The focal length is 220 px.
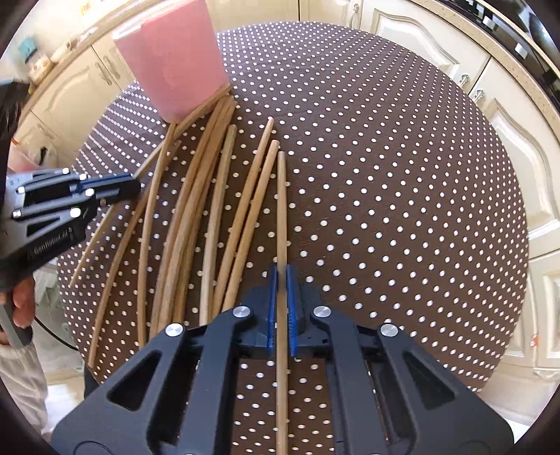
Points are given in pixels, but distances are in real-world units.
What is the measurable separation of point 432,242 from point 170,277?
0.527ft

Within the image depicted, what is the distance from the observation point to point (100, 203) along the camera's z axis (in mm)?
114

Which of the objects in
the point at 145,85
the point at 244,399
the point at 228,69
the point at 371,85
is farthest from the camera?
the point at 228,69

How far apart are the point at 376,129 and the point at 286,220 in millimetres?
96

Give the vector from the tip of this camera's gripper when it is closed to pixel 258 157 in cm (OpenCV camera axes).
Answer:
(-1.5, -7.3, 0.4)

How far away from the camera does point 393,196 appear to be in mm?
123

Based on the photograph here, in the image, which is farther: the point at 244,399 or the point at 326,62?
the point at 326,62

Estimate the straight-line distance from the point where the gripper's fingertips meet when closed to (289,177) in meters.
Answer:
0.060

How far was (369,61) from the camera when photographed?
0.172m

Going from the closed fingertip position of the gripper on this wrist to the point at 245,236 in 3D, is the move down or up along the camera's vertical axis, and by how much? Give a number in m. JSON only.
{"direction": "up", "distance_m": 0.025}

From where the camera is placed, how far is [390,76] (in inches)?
6.35

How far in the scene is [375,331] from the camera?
66mm

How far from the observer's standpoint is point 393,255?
0.366 ft

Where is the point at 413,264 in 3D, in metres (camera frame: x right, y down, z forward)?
(0.079, 0.029, 0.109)

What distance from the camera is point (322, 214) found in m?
0.122

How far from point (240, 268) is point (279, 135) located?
3.58 inches

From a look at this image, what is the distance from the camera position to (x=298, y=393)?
0.296 feet

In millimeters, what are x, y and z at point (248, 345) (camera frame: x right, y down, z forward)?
(-11, 44, 62)

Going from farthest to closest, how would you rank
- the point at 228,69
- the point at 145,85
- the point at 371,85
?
the point at 228,69, the point at 371,85, the point at 145,85

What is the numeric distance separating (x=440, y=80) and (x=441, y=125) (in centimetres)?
9.3

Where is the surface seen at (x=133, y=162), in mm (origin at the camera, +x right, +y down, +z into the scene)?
(-125, -45, 148)

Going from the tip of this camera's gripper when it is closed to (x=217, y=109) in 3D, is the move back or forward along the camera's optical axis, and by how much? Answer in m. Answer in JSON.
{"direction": "forward", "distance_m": 0.022}

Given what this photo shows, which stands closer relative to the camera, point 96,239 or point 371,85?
point 96,239

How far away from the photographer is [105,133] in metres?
0.169

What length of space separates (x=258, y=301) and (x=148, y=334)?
0.090 metres

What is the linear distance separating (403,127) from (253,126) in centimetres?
11.6
